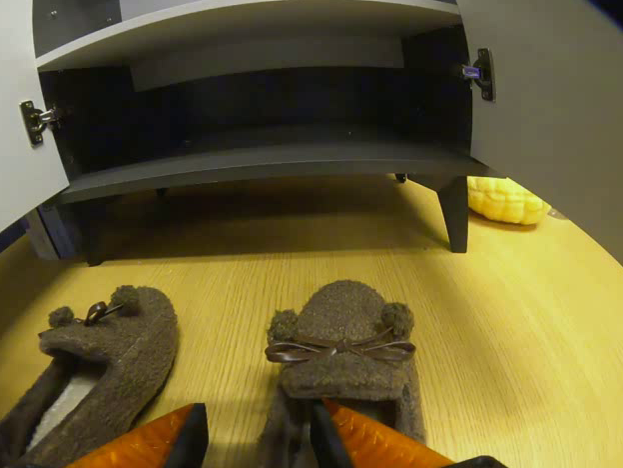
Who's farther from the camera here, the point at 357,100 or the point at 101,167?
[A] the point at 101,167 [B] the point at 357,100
B
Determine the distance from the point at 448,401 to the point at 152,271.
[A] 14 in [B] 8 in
A
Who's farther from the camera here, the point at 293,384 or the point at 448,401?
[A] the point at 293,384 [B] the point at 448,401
B
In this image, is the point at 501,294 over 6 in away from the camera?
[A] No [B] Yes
B
